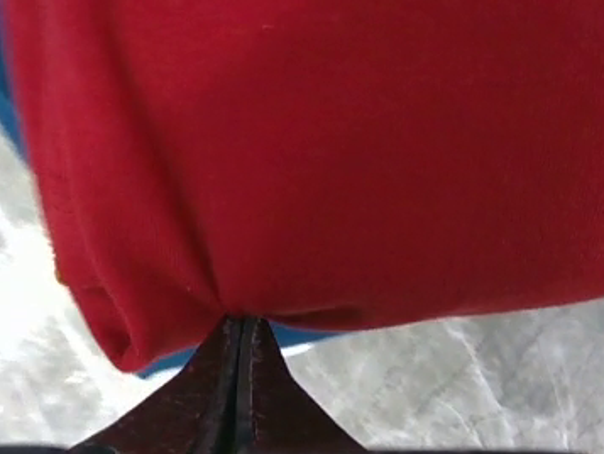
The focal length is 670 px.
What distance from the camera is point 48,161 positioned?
159 mm

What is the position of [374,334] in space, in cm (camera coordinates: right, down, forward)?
(2.2, 3.3, 20.6)

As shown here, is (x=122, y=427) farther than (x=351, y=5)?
No

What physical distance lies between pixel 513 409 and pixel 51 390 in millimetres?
146

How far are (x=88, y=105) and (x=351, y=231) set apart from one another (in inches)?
2.56

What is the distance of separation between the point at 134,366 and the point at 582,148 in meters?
0.122

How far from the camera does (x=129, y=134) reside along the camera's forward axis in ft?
0.480

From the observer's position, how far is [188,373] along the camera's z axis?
10.6 cm

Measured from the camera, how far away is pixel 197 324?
15.7 centimetres

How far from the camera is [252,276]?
151mm

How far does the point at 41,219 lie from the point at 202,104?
0.070 meters

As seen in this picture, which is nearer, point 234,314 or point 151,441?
point 151,441

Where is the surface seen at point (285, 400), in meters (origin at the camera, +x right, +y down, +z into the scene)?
(-0.002, 0.025, 0.095)

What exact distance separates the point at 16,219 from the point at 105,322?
4.2 cm

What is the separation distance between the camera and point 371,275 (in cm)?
15.6

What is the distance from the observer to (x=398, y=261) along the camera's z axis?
0.156 m

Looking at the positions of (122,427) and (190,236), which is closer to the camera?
(122,427)

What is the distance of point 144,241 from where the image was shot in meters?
0.151

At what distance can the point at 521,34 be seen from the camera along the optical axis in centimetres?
14.8

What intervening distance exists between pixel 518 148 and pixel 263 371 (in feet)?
0.272

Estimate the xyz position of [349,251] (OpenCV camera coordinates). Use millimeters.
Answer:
(11, 6, 155)
